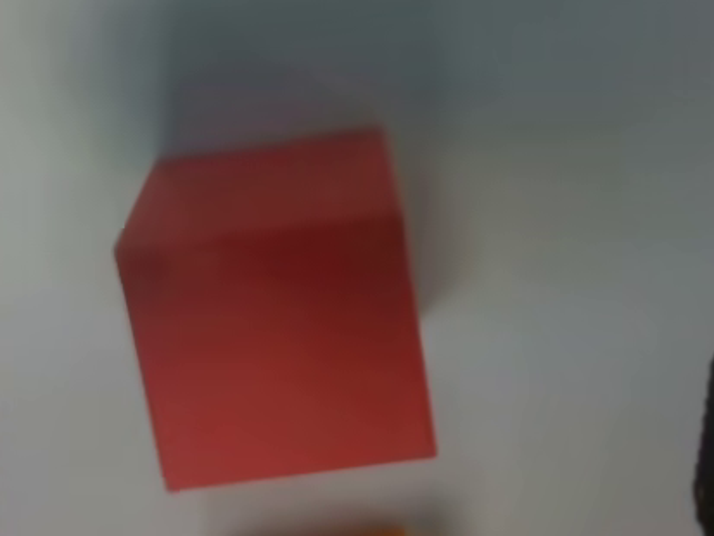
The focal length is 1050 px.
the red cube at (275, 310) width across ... 4.0 cm
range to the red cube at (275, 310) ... 15.0 cm
